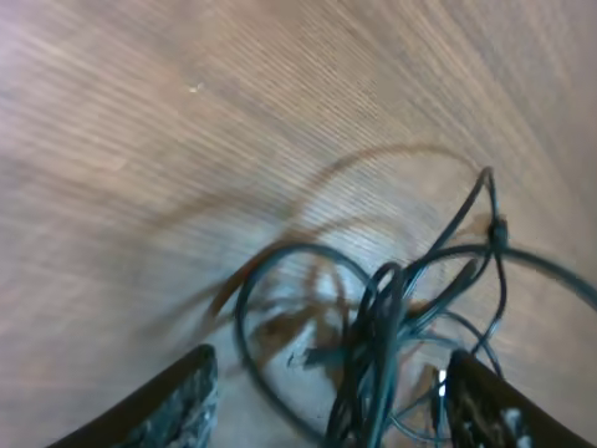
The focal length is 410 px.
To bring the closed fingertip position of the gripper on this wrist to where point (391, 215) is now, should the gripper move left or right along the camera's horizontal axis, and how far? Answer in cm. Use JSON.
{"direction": "right", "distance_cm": 3.8}

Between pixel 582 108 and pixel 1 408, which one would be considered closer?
pixel 1 408

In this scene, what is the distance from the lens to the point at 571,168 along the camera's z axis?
32.4 cm

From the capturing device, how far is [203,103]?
136 millimetres

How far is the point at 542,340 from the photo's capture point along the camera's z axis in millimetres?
341

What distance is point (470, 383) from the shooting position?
0.251ft

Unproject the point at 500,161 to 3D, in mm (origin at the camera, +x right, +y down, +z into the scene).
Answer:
(133, -41, 253)

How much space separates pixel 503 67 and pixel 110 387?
261 millimetres

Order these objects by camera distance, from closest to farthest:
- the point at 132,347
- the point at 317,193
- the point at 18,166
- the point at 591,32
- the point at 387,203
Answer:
the point at 18,166, the point at 132,347, the point at 317,193, the point at 387,203, the point at 591,32

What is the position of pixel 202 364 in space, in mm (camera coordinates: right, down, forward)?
(-20, 29, 86)

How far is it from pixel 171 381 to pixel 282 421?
4.63 inches

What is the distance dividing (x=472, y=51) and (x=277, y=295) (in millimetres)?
172

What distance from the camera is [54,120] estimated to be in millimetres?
114

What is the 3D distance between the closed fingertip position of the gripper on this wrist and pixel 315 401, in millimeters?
103

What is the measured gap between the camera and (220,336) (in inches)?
6.02

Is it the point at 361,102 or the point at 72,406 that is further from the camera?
the point at 361,102

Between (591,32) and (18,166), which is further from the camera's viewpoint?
(591,32)

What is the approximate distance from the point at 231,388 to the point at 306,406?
0.043 m

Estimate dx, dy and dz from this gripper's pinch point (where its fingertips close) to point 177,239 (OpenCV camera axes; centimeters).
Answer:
(-4.8, -2.9, 4.4)

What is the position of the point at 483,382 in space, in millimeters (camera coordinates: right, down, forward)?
(34, 30, 72)

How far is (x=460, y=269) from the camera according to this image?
243 millimetres

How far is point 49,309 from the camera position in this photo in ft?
0.394

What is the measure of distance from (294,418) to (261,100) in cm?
13.6

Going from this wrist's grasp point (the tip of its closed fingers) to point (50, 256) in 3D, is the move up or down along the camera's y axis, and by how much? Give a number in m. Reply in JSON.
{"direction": "up", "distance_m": 0.025}

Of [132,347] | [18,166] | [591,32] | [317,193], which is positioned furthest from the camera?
[591,32]

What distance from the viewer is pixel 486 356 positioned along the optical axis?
0.923 feet
